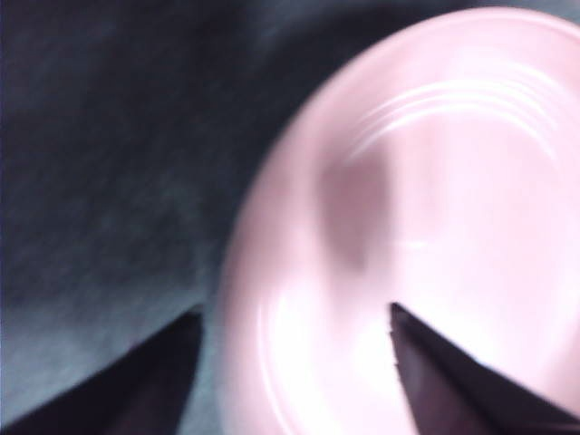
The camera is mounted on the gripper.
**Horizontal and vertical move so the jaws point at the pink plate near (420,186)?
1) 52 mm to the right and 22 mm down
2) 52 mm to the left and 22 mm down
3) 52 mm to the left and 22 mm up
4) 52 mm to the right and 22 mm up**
4) 52 mm to the right and 22 mm up

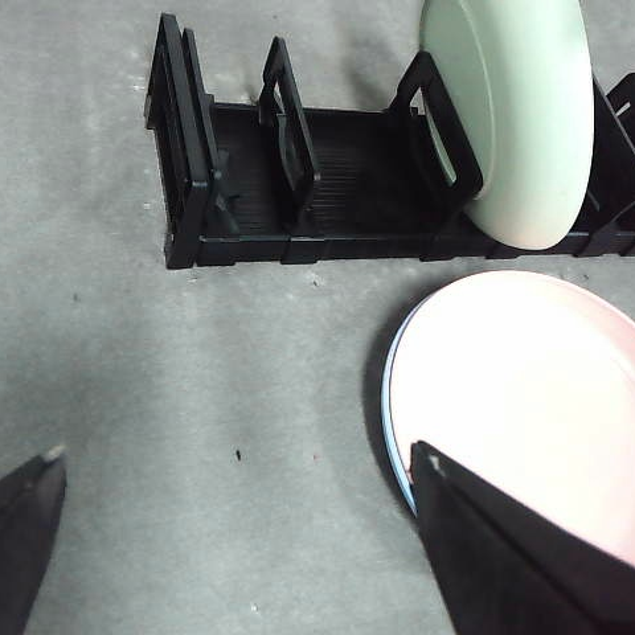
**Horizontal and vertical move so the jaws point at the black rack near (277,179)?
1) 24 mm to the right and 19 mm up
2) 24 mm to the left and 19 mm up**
1) 24 mm to the right and 19 mm up

